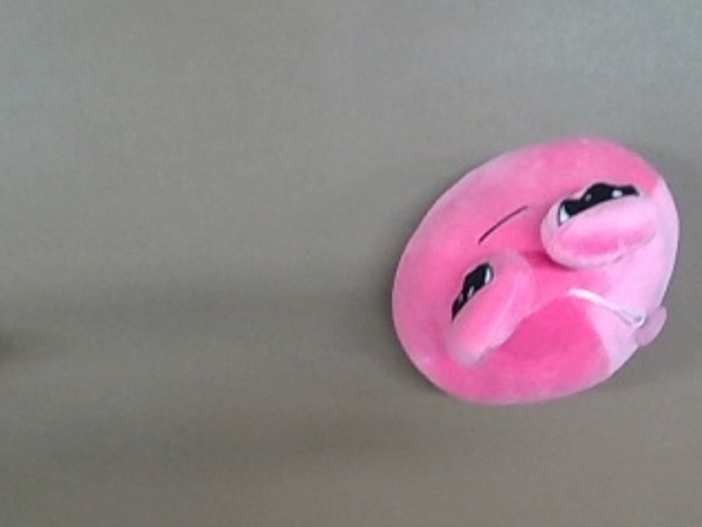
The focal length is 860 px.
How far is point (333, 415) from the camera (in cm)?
64.8
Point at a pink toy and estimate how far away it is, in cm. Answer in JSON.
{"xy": [537, 269], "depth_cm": 45.7}
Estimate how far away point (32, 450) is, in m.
0.668
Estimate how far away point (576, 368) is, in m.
0.504
